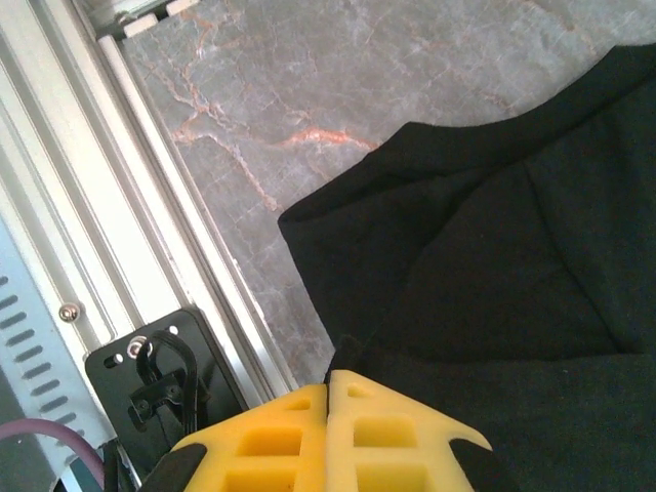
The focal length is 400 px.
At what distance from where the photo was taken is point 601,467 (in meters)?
0.22

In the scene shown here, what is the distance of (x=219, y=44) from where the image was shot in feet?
0.77

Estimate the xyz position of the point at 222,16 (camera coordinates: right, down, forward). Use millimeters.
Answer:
(-59, -135, 234)

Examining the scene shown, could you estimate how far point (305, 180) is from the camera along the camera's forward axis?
0.764 ft

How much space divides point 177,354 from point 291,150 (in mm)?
128

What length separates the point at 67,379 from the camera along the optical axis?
0.23 meters

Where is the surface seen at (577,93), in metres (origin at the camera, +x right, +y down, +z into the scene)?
(0.144, -0.087, 0.226)

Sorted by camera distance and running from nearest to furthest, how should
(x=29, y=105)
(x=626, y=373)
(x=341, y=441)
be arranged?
(x=341, y=441) < (x=626, y=373) < (x=29, y=105)

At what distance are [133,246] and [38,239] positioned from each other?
57 millimetres

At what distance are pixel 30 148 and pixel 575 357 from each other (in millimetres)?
336

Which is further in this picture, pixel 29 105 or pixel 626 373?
pixel 29 105

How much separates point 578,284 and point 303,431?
21.4cm

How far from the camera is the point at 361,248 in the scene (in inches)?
8.94

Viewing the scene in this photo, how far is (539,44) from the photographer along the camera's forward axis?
23.0cm

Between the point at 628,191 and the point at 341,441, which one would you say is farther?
the point at 628,191

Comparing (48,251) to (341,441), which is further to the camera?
(48,251)

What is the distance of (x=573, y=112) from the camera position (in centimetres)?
22.6

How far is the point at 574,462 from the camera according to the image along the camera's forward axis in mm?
219

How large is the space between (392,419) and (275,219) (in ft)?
0.56

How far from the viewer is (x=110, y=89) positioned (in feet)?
0.77

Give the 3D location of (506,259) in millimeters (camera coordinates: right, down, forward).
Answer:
(104, 7, 227)

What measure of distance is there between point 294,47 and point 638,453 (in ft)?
0.97

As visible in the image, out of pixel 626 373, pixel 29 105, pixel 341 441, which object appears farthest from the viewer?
pixel 29 105
